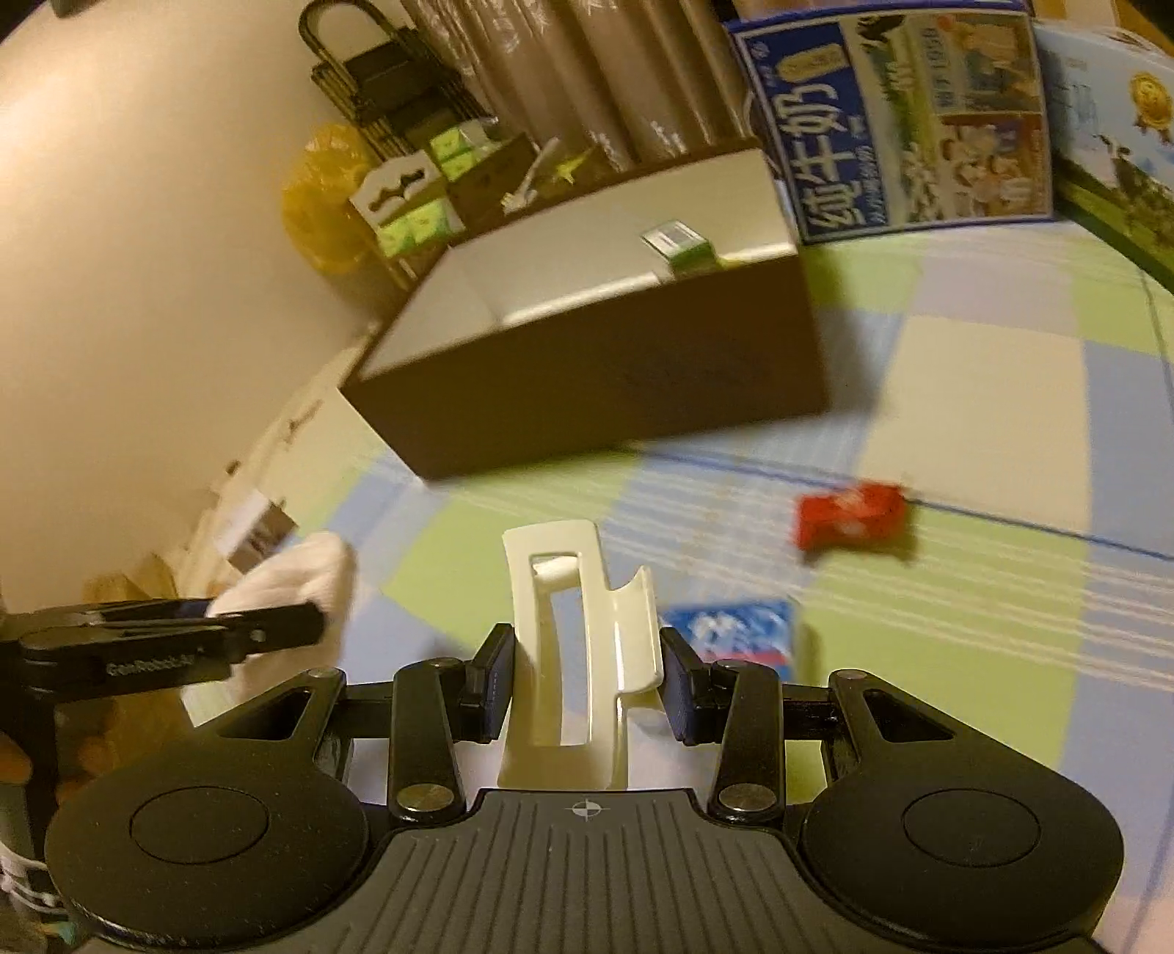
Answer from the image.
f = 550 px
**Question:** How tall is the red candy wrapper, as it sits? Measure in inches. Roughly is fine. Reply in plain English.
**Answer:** It's 1 inch tall.

